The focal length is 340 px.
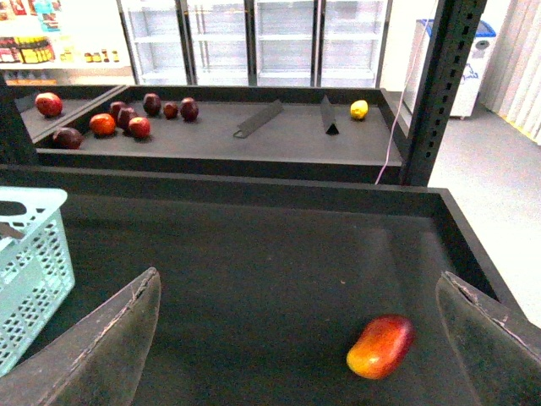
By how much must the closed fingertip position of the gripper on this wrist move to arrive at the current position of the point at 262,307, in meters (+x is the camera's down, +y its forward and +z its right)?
(0.151, 0.480, -0.022)

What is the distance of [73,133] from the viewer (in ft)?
3.579

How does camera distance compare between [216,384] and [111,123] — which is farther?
[111,123]

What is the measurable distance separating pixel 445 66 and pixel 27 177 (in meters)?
1.022

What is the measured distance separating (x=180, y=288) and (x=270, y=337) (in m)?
0.191

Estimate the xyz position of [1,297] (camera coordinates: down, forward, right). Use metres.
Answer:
(0.122, 0.450, -0.364)

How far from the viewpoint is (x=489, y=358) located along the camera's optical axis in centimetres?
7.9

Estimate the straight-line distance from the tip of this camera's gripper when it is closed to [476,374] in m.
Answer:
0.051

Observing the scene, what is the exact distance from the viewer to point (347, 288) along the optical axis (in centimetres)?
61.5

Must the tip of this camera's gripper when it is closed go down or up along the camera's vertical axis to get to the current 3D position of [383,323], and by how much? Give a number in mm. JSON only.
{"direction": "down", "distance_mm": 147}

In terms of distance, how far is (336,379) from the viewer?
0.470 metres

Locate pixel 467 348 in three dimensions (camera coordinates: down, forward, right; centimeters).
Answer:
(3.7, 8.6, 5.1)

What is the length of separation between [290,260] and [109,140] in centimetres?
87.0

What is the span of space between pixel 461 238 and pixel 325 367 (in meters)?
0.378

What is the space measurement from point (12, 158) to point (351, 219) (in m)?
0.909

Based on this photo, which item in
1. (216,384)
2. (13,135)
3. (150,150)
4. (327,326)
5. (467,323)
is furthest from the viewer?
(150,150)

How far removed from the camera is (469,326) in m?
0.085

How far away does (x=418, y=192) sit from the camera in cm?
76.3

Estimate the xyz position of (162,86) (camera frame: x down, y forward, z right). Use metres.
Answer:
(-0.545, 1.519, -0.490)

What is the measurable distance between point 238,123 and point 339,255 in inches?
31.22

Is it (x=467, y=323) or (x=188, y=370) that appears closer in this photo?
(x=467, y=323)

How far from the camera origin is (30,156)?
0.932m

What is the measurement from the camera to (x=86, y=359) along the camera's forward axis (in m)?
0.065

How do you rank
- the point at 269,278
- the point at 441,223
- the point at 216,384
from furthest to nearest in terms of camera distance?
the point at 441,223, the point at 269,278, the point at 216,384

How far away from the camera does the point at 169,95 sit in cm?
153.1

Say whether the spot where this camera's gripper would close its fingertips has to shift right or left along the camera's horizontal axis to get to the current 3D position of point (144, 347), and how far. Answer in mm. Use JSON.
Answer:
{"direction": "left", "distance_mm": 41}

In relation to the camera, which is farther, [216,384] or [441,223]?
[441,223]
